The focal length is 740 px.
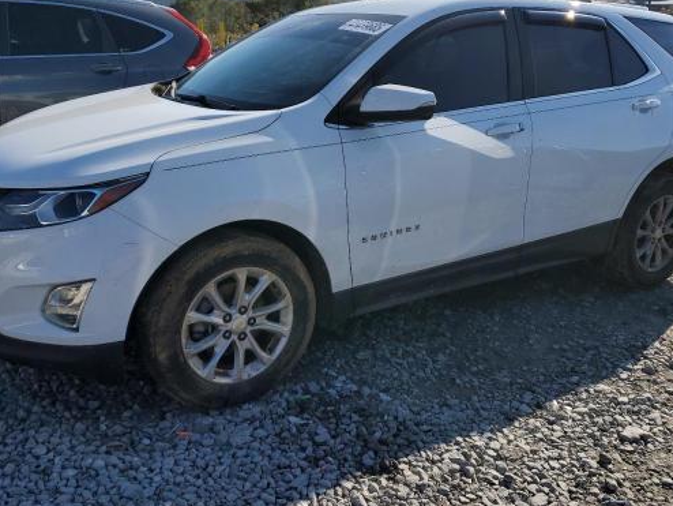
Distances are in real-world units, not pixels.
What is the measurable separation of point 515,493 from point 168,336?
1.52 metres

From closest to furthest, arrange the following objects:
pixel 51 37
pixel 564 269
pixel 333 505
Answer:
pixel 333 505, pixel 564 269, pixel 51 37

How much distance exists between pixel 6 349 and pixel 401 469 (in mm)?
1670

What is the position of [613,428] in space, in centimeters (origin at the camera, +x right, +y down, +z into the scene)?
(125, 79, 337)

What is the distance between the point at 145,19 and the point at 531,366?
15.7ft

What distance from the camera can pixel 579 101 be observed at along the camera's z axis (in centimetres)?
420

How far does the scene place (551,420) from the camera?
3410 mm

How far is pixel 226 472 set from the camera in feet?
9.59

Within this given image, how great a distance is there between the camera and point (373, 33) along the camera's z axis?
3.67 m

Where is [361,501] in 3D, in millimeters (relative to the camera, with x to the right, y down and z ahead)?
(93, 924, 2785)

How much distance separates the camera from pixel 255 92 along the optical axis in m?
3.63

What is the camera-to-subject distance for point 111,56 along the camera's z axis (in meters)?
6.49

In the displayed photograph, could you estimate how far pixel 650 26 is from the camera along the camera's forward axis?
4.76 metres

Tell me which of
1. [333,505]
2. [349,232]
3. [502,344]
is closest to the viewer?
[333,505]

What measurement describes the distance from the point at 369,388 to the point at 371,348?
1.34 feet

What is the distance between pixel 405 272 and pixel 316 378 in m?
0.68

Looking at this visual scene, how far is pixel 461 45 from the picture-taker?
3.84m

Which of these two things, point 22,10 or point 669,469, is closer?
point 669,469

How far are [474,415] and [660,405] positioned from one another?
3.07ft

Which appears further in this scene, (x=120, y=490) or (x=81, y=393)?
(x=81, y=393)

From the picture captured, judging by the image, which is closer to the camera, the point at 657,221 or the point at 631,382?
the point at 631,382

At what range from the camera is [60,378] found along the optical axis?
3.53 metres

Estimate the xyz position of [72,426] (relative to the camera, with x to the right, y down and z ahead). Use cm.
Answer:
(-113, 74, 317)
